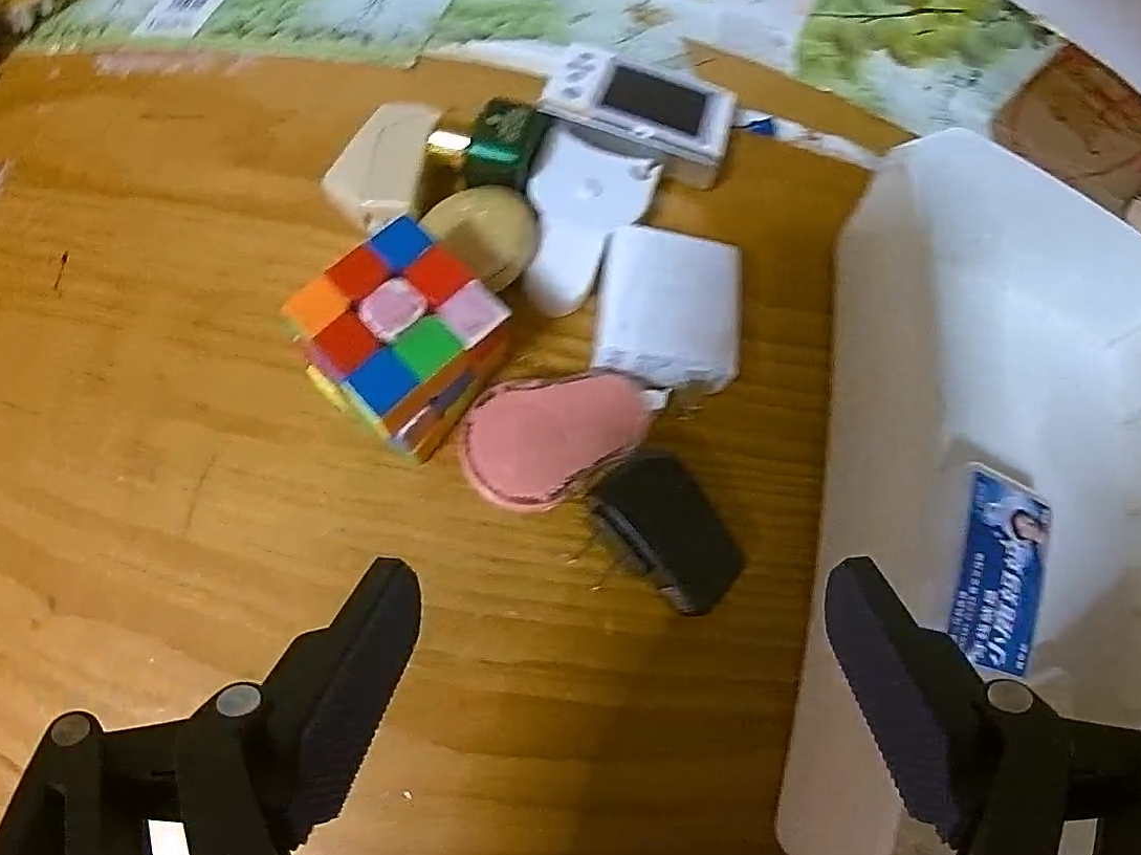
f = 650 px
Q1. what depth is the white bin at
Give it in mm. Digits only.
A1. 320

Q2. what depth is the black charger at
Give it in mm. Digits only.
A2. 222

Q3. what depth is the pink pouch at
Give it in mm. Digits only.
A3. 233

Q4. what depth is the colour cube at
Give it in mm. Digits only.
A4. 194

Q5. what depth is the white box at
Give it in mm. Digits only.
A5. 246

Q6. Please work out how wide the white box is. Give it in mm. Digits only.
A6. 56

Q7. Would you mind estimating how wide the black charger is in mm? Digits only.
A7. 39

